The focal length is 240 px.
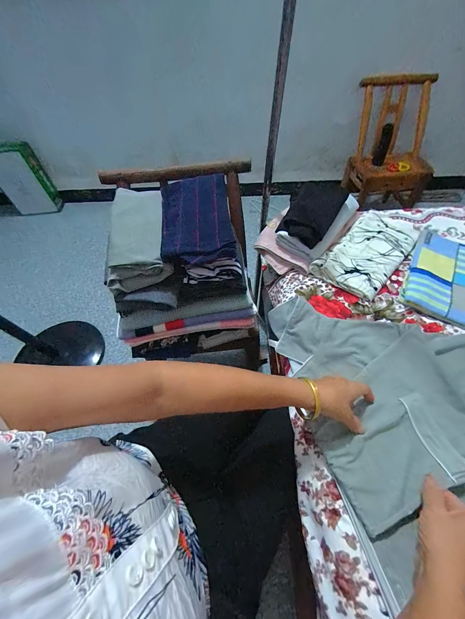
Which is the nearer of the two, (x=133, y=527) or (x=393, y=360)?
(x=133, y=527)

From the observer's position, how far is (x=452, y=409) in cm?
38.6

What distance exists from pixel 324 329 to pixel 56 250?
158.1 centimetres

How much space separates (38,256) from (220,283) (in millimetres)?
1359

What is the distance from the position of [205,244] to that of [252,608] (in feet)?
1.857

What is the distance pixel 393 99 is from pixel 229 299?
1368 mm

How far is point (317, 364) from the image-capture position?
1.474 ft

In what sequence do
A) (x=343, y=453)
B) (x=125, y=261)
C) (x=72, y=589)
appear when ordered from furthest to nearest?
1. (x=125, y=261)
2. (x=343, y=453)
3. (x=72, y=589)

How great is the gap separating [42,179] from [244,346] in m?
1.625

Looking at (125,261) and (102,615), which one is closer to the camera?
(102,615)

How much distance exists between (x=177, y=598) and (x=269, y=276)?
24.13 inches

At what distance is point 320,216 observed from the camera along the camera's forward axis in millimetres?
558

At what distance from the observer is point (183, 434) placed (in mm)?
427

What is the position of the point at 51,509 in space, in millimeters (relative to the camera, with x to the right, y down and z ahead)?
(-123, 137, 165)

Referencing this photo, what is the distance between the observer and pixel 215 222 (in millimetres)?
516

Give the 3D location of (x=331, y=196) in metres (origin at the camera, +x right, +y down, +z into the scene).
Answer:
(0.235, -0.269, 0.577)

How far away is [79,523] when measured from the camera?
0.170 meters

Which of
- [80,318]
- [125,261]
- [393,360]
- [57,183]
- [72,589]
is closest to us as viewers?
[72,589]

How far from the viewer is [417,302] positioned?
503mm

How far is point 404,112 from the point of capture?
117.6cm

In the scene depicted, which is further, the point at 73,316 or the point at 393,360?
the point at 73,316

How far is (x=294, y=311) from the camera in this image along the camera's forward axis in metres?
0.491

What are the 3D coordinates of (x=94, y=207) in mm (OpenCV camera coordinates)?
(-873, -650, 1532)
